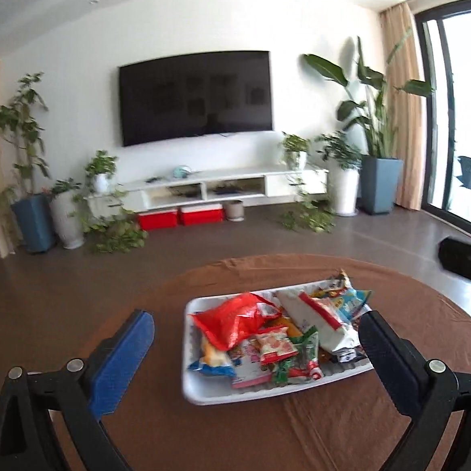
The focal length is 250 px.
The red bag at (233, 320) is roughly 59mm across.
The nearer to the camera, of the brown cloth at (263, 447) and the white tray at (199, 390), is the brown cloth.
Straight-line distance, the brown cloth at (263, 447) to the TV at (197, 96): 2215mm.
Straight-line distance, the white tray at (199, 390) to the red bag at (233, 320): 107mm.
